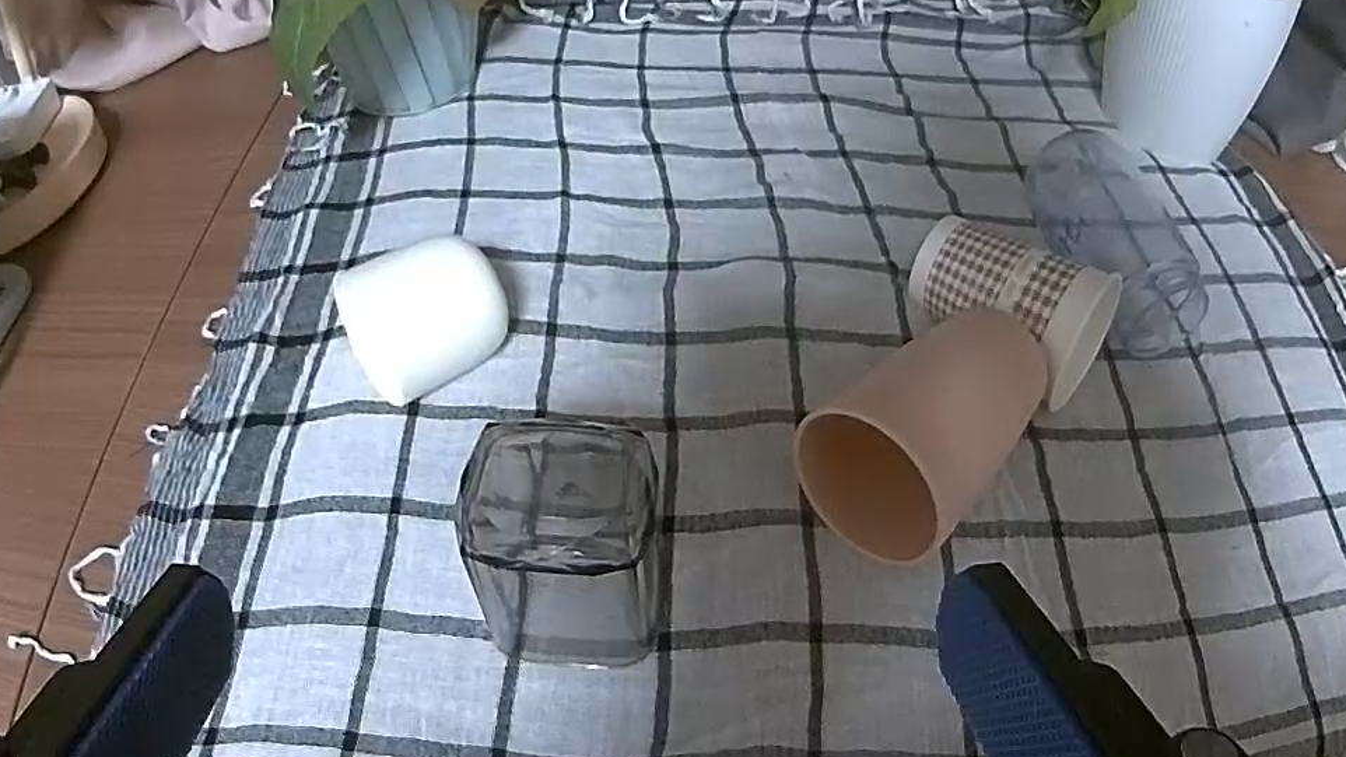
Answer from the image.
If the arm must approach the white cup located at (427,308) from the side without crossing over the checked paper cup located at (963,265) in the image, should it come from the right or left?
left
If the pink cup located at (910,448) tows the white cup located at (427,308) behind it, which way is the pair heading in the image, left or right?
right
